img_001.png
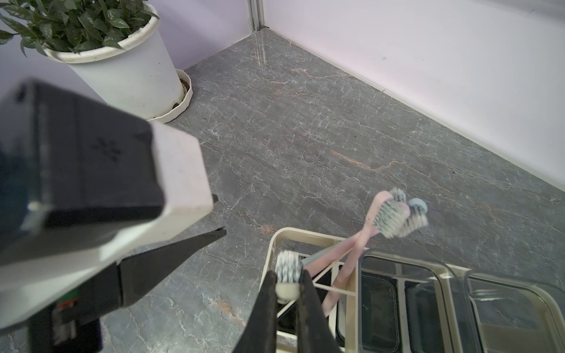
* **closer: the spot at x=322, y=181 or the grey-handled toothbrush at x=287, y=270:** the grey-handled toothbrush at x=287, y=270
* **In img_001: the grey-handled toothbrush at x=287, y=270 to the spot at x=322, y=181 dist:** 25cm
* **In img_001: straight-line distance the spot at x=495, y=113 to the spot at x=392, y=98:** 16cm
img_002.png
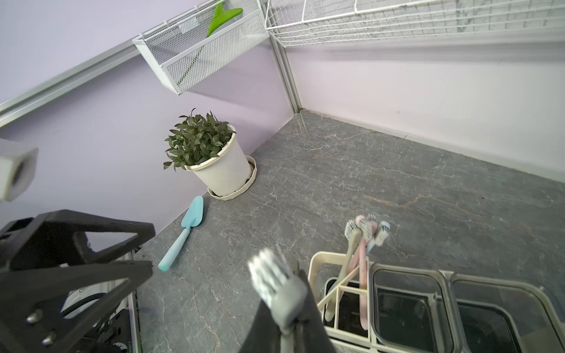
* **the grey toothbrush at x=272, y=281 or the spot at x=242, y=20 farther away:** the spot at x=242, y=20
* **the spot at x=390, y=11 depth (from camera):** 23cm
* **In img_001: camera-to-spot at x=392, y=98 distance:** 41cm
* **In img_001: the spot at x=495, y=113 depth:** 32cm
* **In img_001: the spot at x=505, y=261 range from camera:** 26cm
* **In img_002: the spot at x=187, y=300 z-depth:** 42cm
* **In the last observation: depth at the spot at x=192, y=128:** 49cm
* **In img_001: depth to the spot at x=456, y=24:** 30cm
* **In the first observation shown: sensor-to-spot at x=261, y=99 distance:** 42cm
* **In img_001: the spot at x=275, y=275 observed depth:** 9cm
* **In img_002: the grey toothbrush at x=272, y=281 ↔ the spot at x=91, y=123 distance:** 60cm
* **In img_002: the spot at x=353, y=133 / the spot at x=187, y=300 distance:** 56cm
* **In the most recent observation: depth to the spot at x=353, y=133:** 58cm
